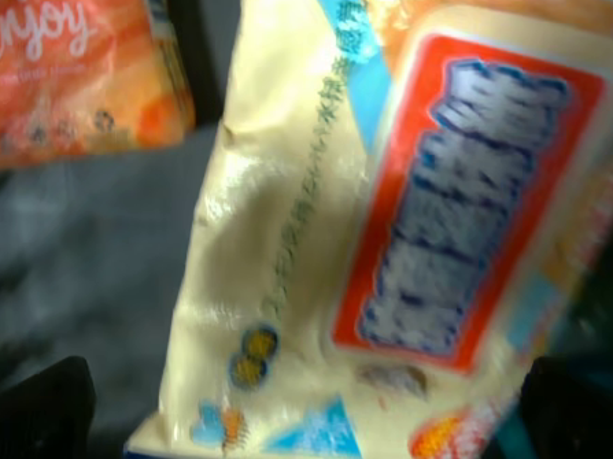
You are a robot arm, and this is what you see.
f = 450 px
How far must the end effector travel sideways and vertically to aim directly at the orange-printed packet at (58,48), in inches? left 2.3 inches, up 2.5 inches
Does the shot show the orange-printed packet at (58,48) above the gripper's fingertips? yes
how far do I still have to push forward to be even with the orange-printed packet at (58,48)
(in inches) 1.6 inches
